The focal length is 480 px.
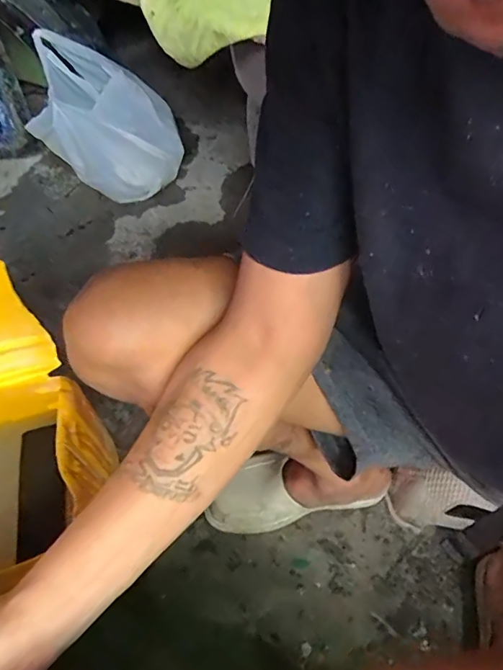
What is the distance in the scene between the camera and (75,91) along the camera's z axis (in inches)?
42.65

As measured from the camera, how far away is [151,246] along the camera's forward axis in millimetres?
1082

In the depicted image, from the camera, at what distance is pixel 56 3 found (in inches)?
45.54

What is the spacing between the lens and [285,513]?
685mm

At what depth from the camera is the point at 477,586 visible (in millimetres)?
641

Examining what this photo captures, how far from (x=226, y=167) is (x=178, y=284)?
88.7cm

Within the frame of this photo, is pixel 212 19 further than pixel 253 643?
Yes

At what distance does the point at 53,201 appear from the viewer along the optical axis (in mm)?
1144

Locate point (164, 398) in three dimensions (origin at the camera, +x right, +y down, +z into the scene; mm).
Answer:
(-65, 48, 361)

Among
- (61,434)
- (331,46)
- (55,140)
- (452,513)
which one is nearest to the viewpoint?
(331,46)

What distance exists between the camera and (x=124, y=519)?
1.049 feet

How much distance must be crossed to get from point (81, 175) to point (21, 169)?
0.829 ft

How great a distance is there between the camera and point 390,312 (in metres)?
0.287

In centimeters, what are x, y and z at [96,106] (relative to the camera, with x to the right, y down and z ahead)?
(-35.7, -52.8, 111.6)

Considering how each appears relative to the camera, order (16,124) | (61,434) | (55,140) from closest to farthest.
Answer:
(61,434) → (55,140) → (16,124)

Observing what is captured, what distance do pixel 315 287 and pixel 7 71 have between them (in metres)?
1.198

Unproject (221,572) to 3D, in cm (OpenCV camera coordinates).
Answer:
(-4.1, 32.2, 65.6)

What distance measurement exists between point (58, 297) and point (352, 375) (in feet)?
2.564

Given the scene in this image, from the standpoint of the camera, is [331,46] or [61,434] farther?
[61,434]

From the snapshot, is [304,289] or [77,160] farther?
[77,160]

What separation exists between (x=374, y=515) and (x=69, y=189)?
3.320ft

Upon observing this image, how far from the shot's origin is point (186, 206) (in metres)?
1.151

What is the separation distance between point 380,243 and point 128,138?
1.024 meters
